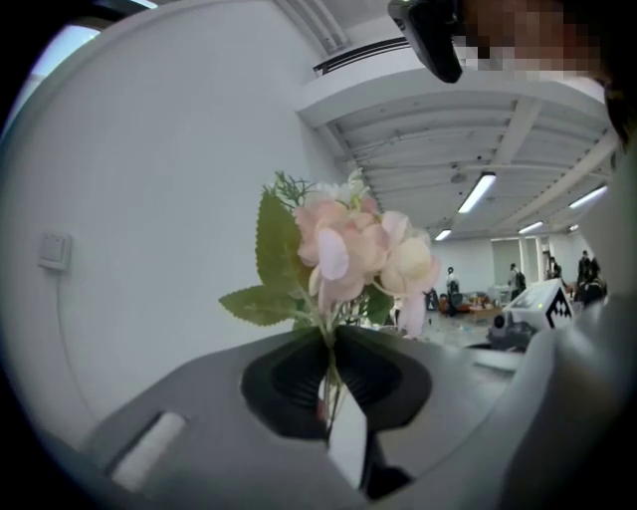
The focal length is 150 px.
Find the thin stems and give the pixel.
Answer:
[328, 383]

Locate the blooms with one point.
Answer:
(354, 249)

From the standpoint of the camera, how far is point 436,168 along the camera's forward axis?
163.3 centimetres

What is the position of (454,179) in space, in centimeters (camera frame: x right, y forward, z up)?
(151.5, 129.0, 86.5)

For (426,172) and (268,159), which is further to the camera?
(426,172)

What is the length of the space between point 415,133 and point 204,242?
1.98 m

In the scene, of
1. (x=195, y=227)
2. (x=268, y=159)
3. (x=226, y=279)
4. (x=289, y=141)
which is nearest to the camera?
(x=195, y=227)

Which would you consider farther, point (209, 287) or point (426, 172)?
point (426, 172)

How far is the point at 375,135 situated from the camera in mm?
1309

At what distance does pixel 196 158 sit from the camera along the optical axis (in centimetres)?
39.3

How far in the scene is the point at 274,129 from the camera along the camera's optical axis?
0.71 m

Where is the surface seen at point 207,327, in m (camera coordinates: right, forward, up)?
(-0.407, 0.424, -0.257)

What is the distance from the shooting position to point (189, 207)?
39.5 cm

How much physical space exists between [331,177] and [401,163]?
3.634 ft

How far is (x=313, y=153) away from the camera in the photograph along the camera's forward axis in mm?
1066

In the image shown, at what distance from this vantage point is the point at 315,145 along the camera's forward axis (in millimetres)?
1102

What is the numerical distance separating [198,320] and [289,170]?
0.88 m

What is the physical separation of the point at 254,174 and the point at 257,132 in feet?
0.83

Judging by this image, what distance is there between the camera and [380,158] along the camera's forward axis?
64.69 inches
